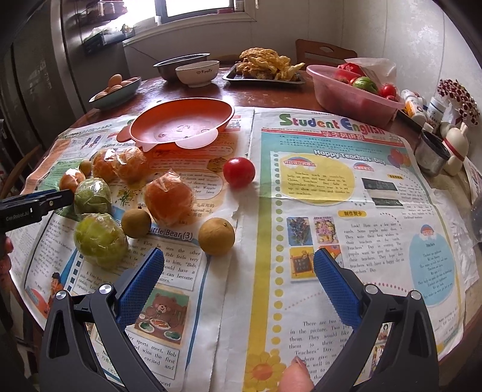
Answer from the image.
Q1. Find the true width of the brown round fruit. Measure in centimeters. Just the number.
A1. 2.6

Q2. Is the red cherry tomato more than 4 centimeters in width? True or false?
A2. false

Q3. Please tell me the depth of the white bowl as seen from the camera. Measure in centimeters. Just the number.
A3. 35.0

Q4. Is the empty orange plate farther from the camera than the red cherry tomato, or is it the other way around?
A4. empty orange plate

